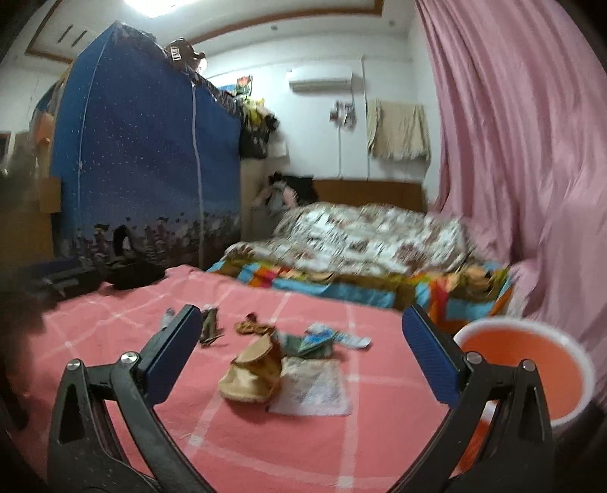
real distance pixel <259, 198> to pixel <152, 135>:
62.7 inches.
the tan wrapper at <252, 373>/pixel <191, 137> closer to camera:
The tan wrapper at <252, 373>.
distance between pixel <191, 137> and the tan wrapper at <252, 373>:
58.8 inches.
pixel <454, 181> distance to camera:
54.9 inches.
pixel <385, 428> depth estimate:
5.1 inches.
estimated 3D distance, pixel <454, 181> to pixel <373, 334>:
64.6 inches.
